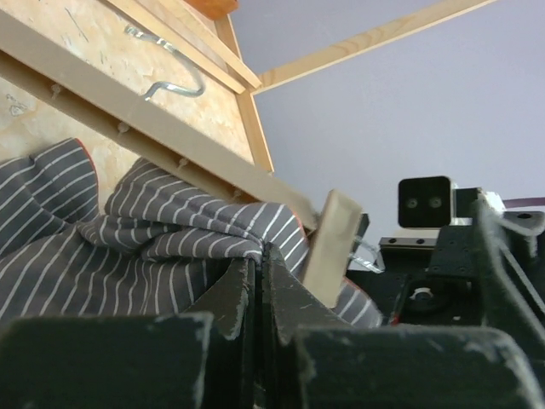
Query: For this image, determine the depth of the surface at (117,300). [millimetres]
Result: Close to 149 mm.
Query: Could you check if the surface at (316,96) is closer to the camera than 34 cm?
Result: Nope
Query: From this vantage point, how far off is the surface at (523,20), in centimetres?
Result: 57.1 cm from the camera.
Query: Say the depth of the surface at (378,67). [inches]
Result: It's about 24.6 in away.
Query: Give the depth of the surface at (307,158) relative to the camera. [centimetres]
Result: About 67.5 cm.
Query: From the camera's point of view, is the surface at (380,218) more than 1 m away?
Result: Nope
